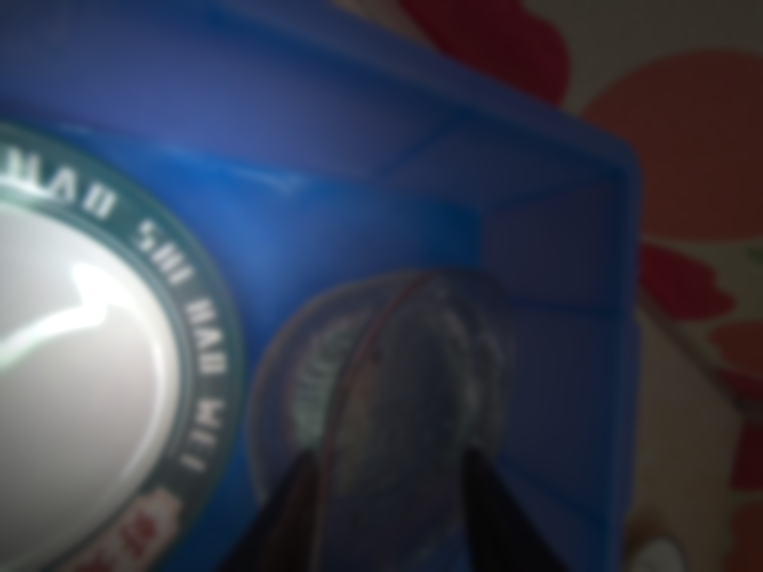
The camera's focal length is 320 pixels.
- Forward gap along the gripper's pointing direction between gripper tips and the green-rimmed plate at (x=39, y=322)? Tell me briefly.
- 3.8 cm forward.
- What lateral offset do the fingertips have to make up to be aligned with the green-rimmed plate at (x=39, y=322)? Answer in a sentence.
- I'd say 12.8 cm to the left.
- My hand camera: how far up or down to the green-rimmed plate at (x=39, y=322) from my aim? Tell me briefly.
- Just 2.2 cm up.
